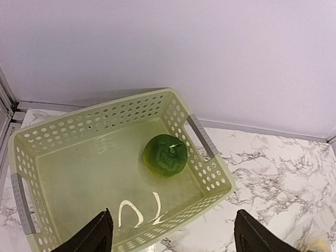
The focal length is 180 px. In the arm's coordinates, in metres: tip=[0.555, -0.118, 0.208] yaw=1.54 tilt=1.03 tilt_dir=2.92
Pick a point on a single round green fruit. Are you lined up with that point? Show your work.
Single round green fruit: pixel (165, 155)
Where the gripper would land if it went straight down: (136, 226)
Error right in the picture ≈ 0.033 m
Error up in the picture ≈ 0.108 m
Picture right, in the arm's axes = (cos(yaw), sin(yaw)) = (cos(1.54), sin(1.54)) = (0.031, 1.000)
Picture up, in the arm's axes = (-sin(yaw), cos(yaw)) = (-1.000, 0.031)
Move = error right × picture right + error up × picture up = 0.033 × (0.031, 1.000) + 0.108 × (-1.000, 0.031) = (-0.107, 0.036) m
Goal = tip + move = (0.555, -0.118) + (-0.107, 0.036) = (0.448, -0.082) m
Distance to move = √((-0.107)² + 0.036²) = 0.113 m
Lined up (within 0.02 m)? 0.113 ≥ 0.02, so no
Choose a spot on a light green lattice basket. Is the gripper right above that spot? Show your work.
Light green lattice basket: pixel (207, 173)
Where the gripper would land if it went straight down: (136, 226)
Error right in the picture ≈ 0.111 m
Error up in the picture ≈ 0.088 m
Picture right, in the arm's axes = (cos(yaw), sin(yaw)) = (cos(1.54), sin(1.54)) = (0.031, 1.000)
Picture up, in the arm's axes = (-sin(yaw), cos(yaw)) = (-1.000, 0.031)
Move = error right × picture right + error up × picture up = 0.111 × (0.031, 1.000) + 0.088 × (-1.000, 0.031) = (-0.085, 0.114) m
Goal = tip + move = (0.555, -0.118) + (-0.085, 0.114) = (0.470, -0.004) m
Distance to move = √((-0.085)² + 0.114²) = 0.142 m
Lined up (within 0.02 m)? 0.142 ≥ 0.02, so no
